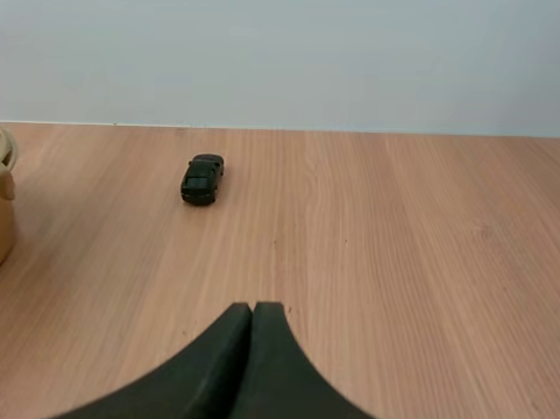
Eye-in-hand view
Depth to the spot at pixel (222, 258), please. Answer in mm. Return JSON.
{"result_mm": 324}
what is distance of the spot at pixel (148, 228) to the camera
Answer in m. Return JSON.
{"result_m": 0.350}
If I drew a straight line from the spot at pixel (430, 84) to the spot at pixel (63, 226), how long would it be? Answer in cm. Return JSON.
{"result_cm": 36.5}
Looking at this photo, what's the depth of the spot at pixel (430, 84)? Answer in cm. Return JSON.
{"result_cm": 45.4}
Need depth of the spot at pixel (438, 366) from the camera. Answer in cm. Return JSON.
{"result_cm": 25.2}
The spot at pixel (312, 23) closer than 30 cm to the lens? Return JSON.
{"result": false}
